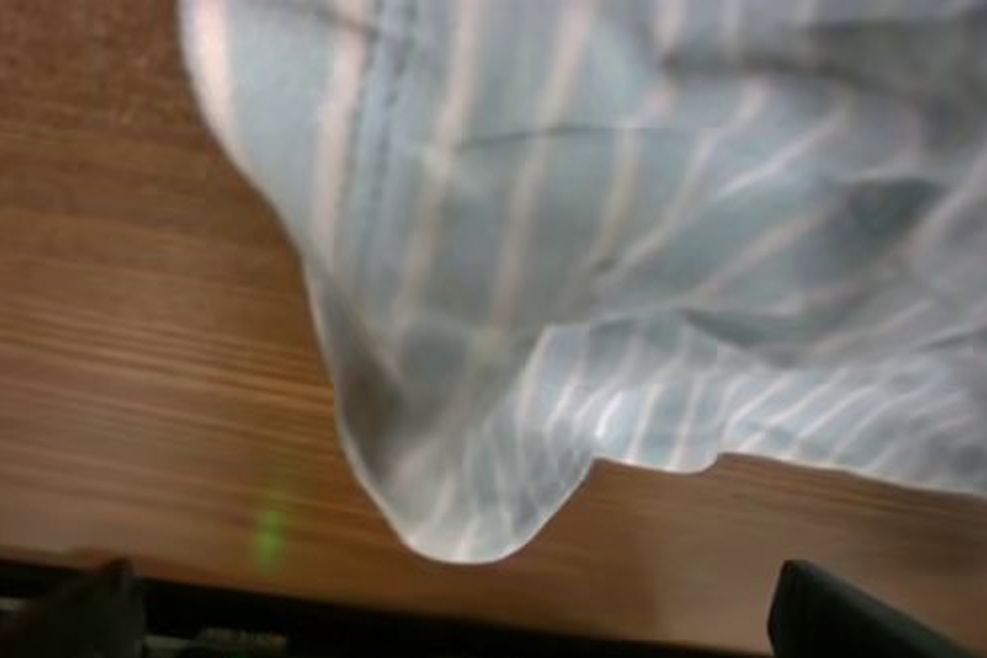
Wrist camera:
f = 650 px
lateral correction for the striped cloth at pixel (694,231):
right
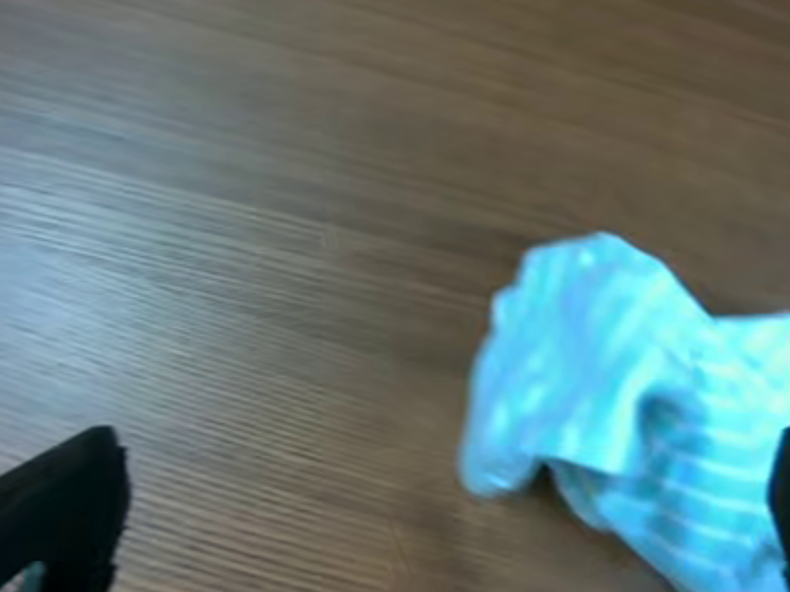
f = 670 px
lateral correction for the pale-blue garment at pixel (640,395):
right
